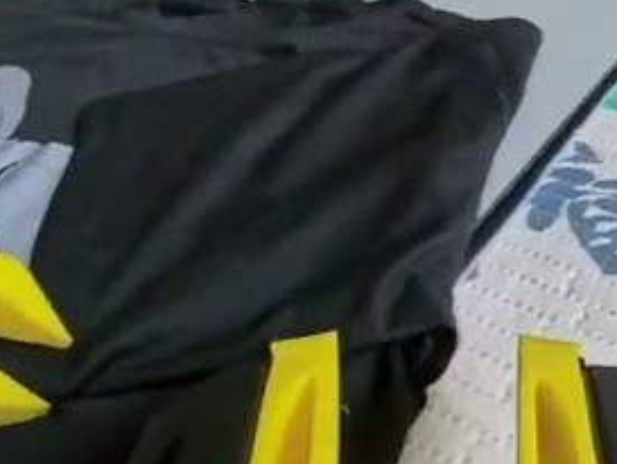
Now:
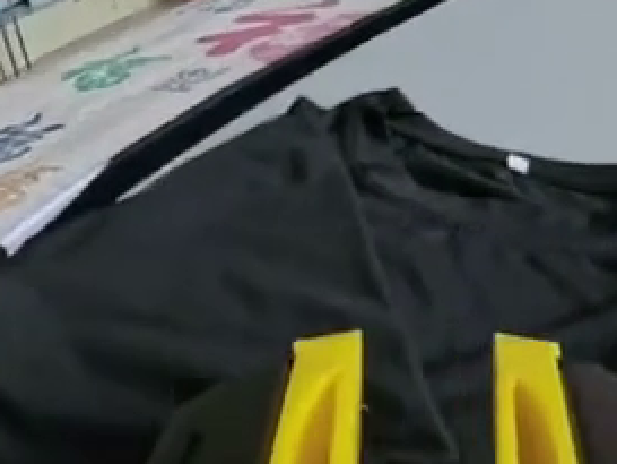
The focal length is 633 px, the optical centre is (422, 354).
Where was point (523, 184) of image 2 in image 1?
[242, 8]
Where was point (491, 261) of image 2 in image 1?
[173, 57]
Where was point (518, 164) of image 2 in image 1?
out of view
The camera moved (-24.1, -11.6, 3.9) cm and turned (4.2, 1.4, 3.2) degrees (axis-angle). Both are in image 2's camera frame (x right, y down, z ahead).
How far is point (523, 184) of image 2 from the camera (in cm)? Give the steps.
In image 1: (242, 8)
Lens distortion: too large to triangulate
Depth ≈ 43.3 cm
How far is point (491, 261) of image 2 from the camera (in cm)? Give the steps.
In image 1: (173, 57)
Lens distortion: too large to triangulate
Depth ≈ 37.7 cm
